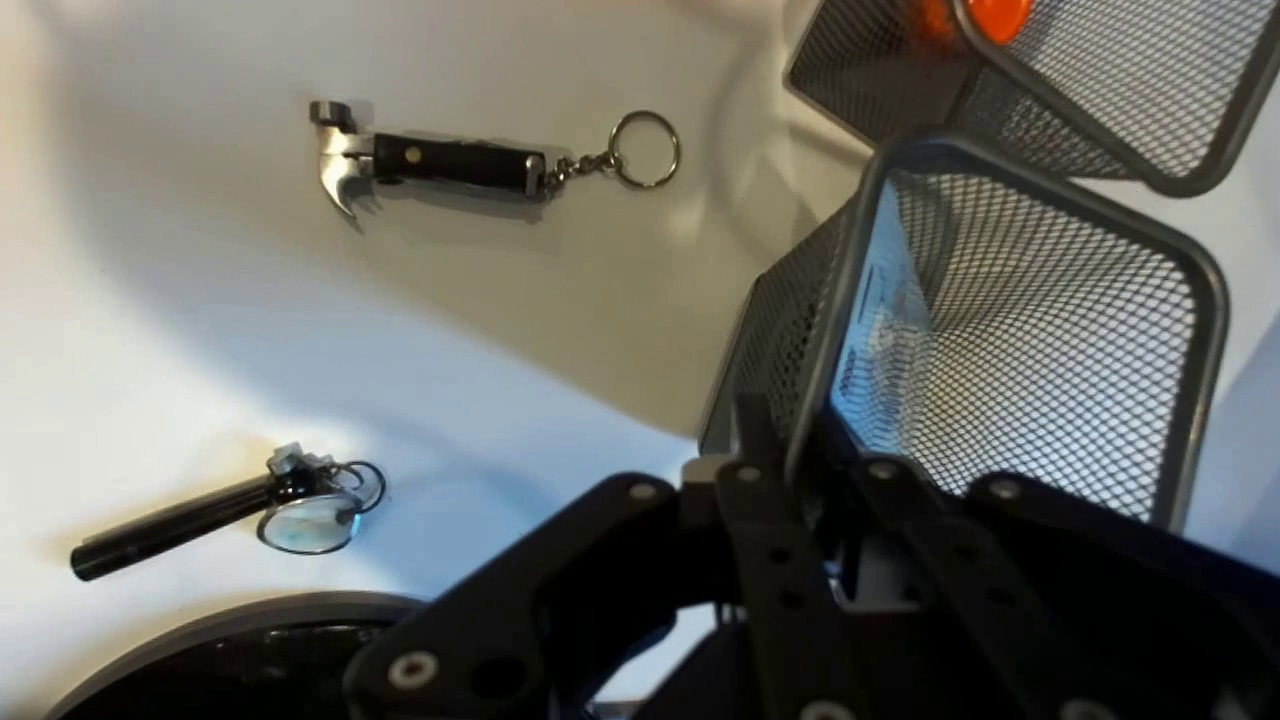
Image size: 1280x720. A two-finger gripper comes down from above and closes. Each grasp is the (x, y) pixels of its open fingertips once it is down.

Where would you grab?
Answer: [[430, 224], [451, 105]]

